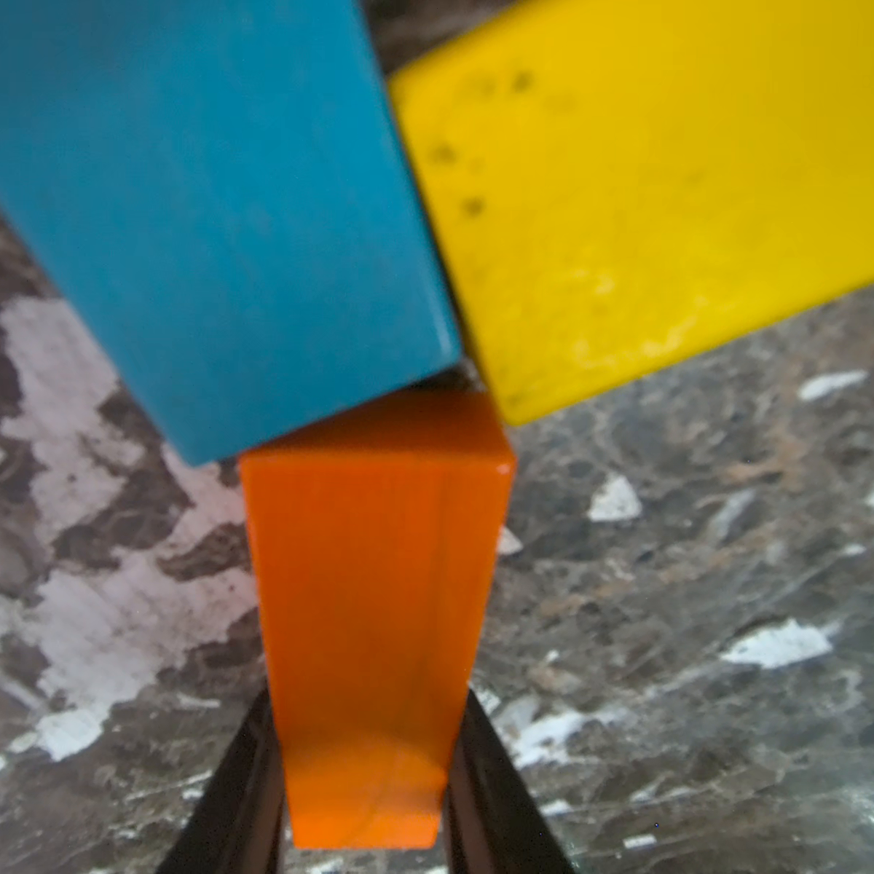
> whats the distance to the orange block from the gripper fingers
4.5 centimetres
